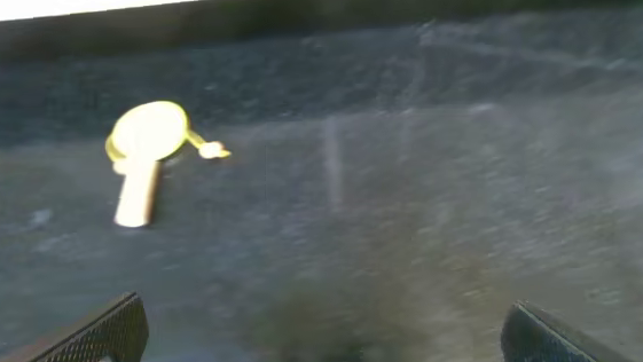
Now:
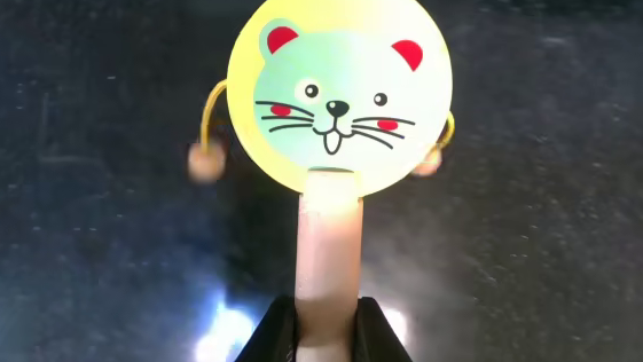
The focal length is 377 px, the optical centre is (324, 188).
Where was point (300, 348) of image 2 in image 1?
moved
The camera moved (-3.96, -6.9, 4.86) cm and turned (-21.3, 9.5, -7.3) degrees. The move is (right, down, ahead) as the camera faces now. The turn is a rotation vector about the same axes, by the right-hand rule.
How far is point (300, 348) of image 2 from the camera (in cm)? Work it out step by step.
Match in image 1: it moved, so can't triangulate
Estimated depth ≈ 7.7 cm
